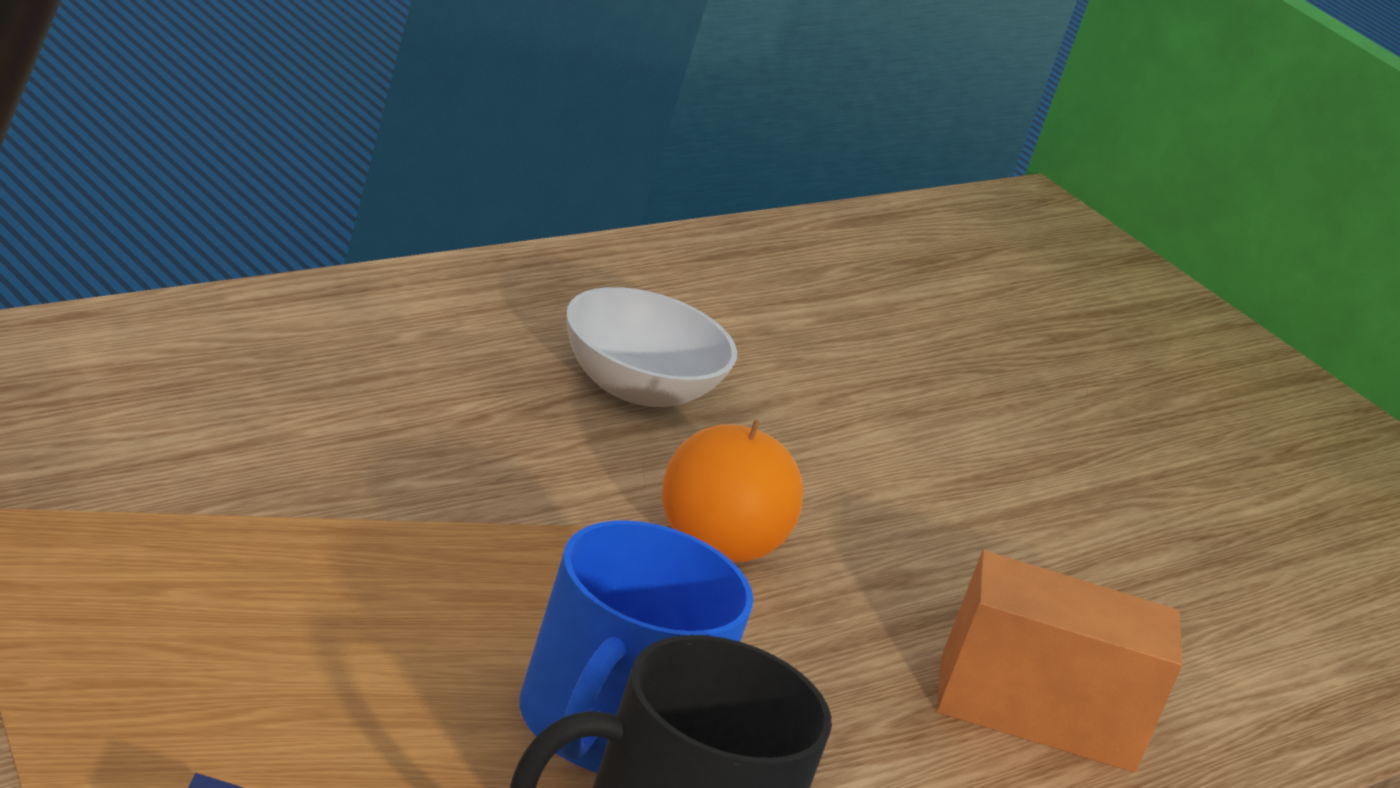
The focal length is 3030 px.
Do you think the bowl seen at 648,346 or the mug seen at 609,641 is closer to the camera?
The mug
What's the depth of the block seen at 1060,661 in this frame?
Around 1.40 m
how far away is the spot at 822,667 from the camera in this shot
Around 1.42 m
